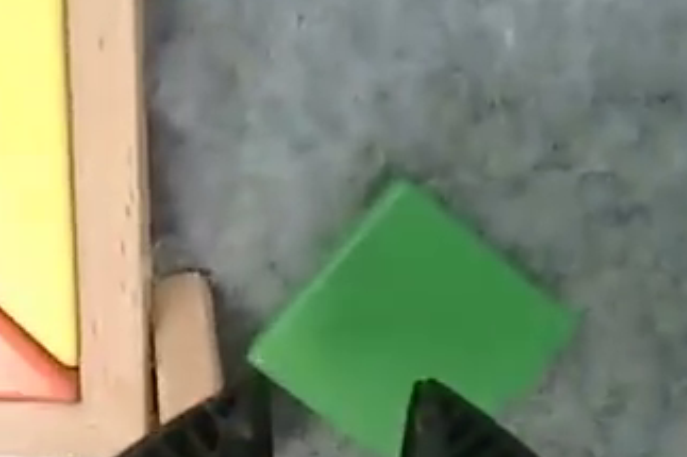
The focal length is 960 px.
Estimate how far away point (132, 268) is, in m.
0.136
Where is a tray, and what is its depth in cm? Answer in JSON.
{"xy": [103, 66], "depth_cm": 12.9}
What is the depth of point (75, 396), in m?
0.141
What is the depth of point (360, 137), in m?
0.141
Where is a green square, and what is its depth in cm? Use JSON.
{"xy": [415, 305], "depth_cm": 14.0}
